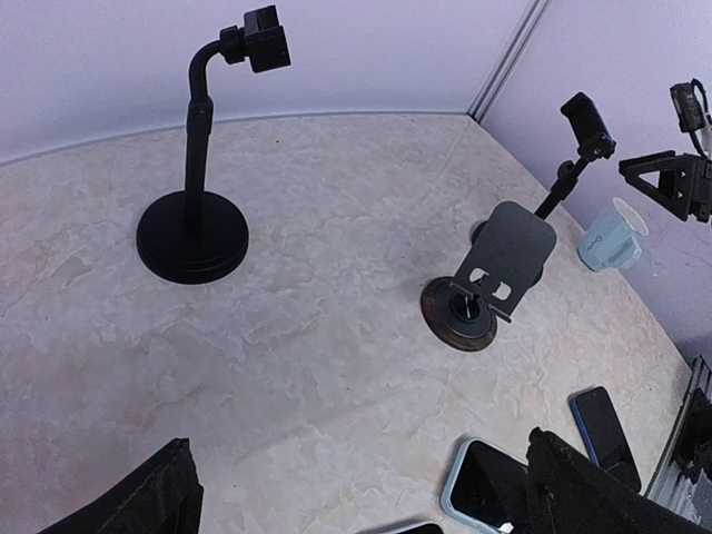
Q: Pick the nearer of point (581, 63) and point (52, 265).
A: point (52, 265)
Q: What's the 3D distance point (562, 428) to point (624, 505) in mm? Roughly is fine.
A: 374 mm
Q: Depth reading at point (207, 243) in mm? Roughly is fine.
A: 348 mm
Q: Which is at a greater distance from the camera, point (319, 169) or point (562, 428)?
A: point (319, 169)
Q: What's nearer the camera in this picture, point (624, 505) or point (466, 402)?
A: point (624, 505)
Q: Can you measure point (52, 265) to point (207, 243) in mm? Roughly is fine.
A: 156 mm
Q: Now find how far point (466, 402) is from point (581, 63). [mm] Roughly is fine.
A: 697 mm
